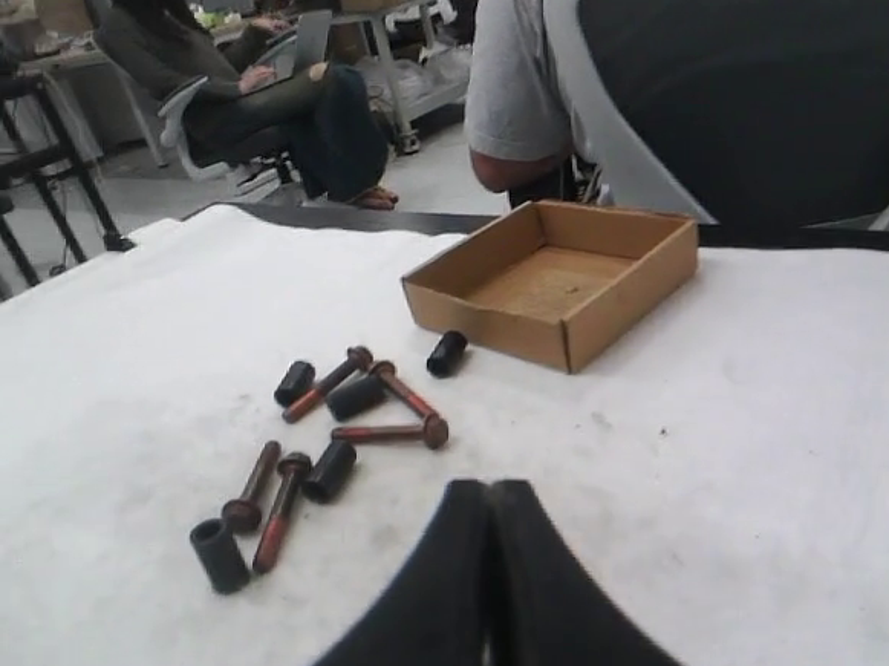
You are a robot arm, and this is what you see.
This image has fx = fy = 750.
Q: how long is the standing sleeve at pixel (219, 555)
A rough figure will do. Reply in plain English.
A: End to end, the standing sleeve at pixel (219, 555) spans about 4 cm.
